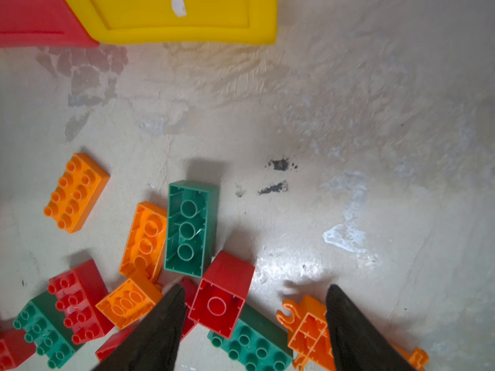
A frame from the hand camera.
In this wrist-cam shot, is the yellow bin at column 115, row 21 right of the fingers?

nope

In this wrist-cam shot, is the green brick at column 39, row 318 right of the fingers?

nope

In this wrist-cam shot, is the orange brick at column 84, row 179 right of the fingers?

nope

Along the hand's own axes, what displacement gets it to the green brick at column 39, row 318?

Move 21.0 cm to the left, 11.5 cm down and 6.7 cm forward.

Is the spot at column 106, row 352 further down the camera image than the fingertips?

Yep.

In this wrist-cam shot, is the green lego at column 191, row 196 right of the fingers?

nope

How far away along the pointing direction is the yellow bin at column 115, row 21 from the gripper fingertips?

9.2 cm more.

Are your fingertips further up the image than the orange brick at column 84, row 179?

Nope.

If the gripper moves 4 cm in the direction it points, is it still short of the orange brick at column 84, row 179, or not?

yep

